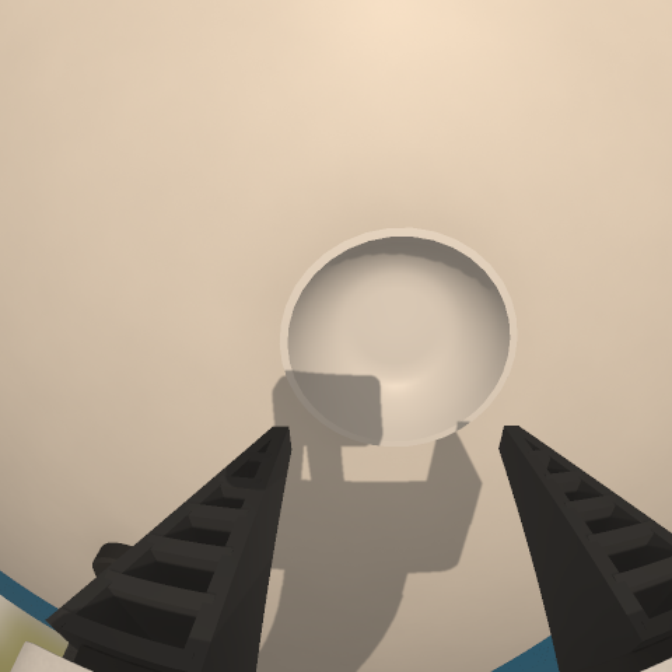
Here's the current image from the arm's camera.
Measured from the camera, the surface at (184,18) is 11.5 cm away.
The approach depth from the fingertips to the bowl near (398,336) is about 6.6 cm.
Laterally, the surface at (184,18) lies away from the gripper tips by 8.6 cm to the left.
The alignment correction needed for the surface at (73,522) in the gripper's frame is 25.4 cm to the left and 16.8 cm down.
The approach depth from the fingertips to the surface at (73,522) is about 7.1 cm.
